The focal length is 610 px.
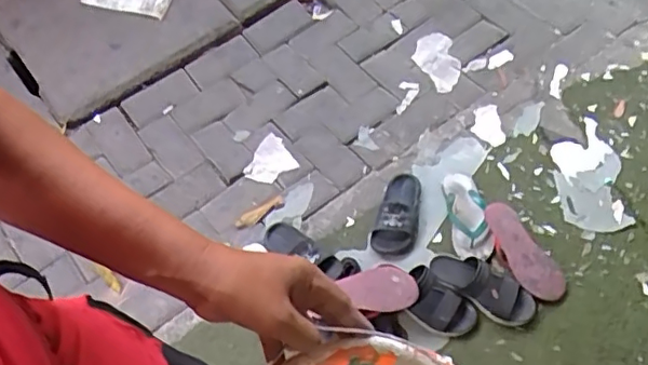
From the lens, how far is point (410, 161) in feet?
5.722

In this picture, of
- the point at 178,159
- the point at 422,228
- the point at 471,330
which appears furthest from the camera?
the point at 178,159

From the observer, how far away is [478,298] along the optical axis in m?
1.414

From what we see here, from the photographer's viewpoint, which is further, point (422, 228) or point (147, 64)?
point (147, 64)

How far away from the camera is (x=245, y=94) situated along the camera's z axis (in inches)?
78.33

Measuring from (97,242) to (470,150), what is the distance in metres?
1.323

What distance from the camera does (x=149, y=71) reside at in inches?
79.82

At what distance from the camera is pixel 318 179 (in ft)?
5.688

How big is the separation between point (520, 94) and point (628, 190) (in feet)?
1.493

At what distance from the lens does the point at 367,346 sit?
52.2 centimetres

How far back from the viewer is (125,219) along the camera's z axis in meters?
0.450

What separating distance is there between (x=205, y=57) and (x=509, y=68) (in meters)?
1.008

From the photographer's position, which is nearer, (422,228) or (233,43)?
(422,228)

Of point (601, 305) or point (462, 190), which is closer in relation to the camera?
point (601, 305)

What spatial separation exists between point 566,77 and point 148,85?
132.4 centimetres

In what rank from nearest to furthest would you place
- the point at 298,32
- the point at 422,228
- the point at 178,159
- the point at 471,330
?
1. the point at 471,330
2. the point at 422,228
3. the point at 178,159
4. the point at 298,32

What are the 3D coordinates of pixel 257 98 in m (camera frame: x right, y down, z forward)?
(-0.211, -0.266, 1.946)

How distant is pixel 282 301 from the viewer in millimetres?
451

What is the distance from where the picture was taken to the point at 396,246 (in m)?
1.495

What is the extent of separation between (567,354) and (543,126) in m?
0.677

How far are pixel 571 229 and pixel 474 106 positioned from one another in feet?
1.687

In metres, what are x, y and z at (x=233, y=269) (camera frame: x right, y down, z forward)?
(-0.066, 0.064, 0.451)

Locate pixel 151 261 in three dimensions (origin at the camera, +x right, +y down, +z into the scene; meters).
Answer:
(-0.127, 0.059, 0.452)
